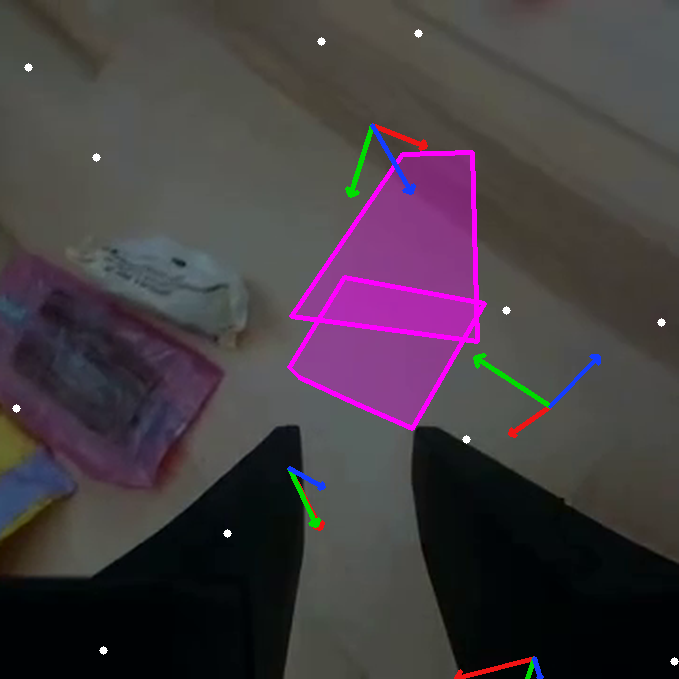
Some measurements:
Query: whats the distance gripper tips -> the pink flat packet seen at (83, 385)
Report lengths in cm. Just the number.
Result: 14.0
